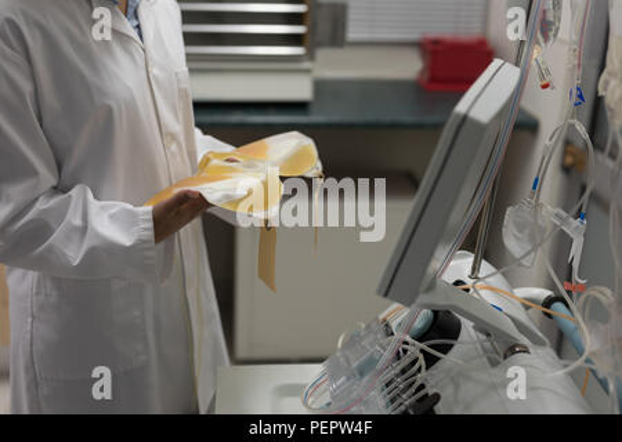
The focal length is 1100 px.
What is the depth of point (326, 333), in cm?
288.3
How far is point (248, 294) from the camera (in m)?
2.81
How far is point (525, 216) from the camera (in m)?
1.51
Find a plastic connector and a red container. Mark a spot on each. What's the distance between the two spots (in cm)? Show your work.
Plastic connector: pixel (574, 235), depth ≈ 149.1 cm
Red container: pixel (454, 62), depth ≈ 300.7 cm
Difference in the image plane ≈ 45.5 cm
Depth difference = 300.7 - 149.1 = 151.6 cm
Distance = sqrt(difference in the image plane^2 + depth difference^2) = sqrt(45.5^2 + 151.6^2) = 158.3 cm
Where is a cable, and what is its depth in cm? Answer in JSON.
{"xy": [519, 300], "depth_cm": 161.5}
